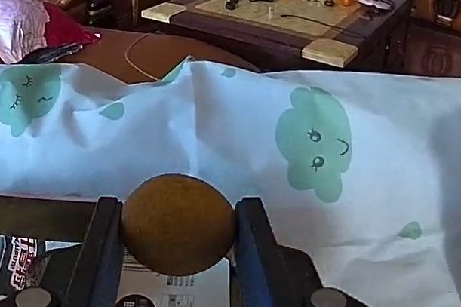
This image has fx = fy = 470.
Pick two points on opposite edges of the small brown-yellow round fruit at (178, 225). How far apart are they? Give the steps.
True size ≈ 2.6 cm
Edge pixels: (178, 174), (178, 276)
Apparent size = 276 - 174 = 102 px
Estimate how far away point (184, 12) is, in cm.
168.1
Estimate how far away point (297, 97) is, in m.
0.26
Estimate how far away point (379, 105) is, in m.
0.25
